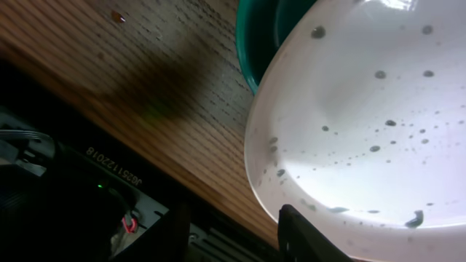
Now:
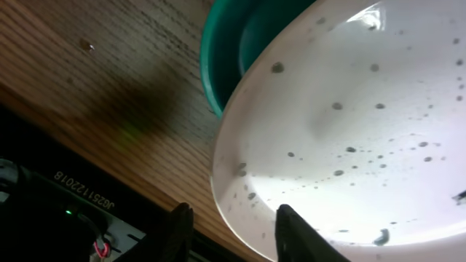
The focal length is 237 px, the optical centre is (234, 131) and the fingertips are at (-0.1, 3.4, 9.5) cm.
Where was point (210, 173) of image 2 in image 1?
[240, 148]
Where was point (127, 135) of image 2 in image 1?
[153, 112]
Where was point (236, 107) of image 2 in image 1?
[274, 74]
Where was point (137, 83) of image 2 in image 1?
[167, 56]
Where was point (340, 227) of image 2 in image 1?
[371, 207]
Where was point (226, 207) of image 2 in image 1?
[256, 182]
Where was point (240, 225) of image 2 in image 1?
[269, 201]
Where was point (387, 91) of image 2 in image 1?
[440, 56]
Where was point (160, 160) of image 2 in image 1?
[186, 138]
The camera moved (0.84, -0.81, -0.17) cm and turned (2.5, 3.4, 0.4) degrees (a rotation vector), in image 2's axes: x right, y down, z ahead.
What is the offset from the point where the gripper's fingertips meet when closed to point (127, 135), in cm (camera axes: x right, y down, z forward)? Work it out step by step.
Match in image 1: (153, 112)
Lens distortion: small
Corrected for the turn = (153, 112) rotated by (-2.5, -3.4, -0.4) degrees = (137, 123)
Parallax in y = 123 - 135 = -12 px
Pixels from centre = 123 - 131 = -8 px
Depth = (focal length * move down - pixels from centre * move ahead) / parallax = (237 * (-0.81) - (-8) * (-0.17)) / (-12) = (-191.97 - 1.36) / (-12) = -193.33 / (-12) = 16.1 cm
Right of the camera = (x - centre x) * depth / focal length = (127 - 234) * 16.1 / 237 = -7.3 cm
Down from the camera = (y - centre y) * depth / focal length = (135 - 131) * 16.1 / 237 = 0.3 cm
From the fingertips = (right, down, depth) - fingertips = (-7.3, 0.3, 16.1) - (-0.1, 3.4, 9.5) = (-7.2, -3.1, 6.6) cm
Between the fingers? no
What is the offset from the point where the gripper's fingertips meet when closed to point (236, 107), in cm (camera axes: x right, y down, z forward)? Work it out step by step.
Match in image 1: (274, 74)
Lens distortion: small
Corrected for the turn = (274, 74) rotated by (-2.5, -3.4, -0.4) degrees = (259, 85)
Parallax in x = 259 - 236 = 23 px
Pixels from centre = 259 - 234 = 25 px
Depth = (focal length * move right - pixels from centre * move ahead) / parallax = (237 * 0.84 - 25 * (-0.17)) / 23 = (199.08 - (-4.25)) / 23 = 203.33 / 23 = 8.8 cm
Right of the camera = (x - centre x) * depth / focal length = (236 - 234) * 8.8 / 237 = 0.1 cm
Down from the camera = (y - centre y) * depth / focal length = (107 - 131) * 8.8 / 237 = -0.9 cm
From the fingertips = (right, down, depth) - fingertips = (0.1, -0.9, 8.8) - (-0.1, 3.4, 9.5) = (0.2, -4.3, -0.7) cm
Between the fingers? no
